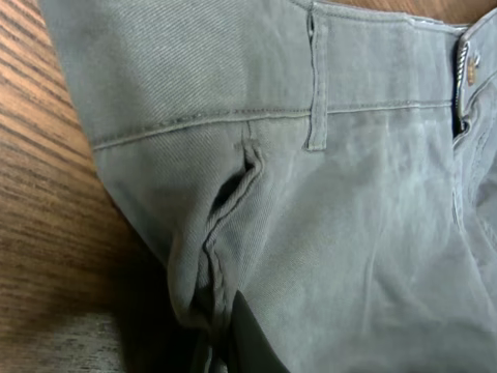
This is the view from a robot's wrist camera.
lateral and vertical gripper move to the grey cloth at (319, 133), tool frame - 0.04m right, then 0.03m up
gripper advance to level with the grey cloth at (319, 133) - 0.06m
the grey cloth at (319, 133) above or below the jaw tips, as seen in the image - above
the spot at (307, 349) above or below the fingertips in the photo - below
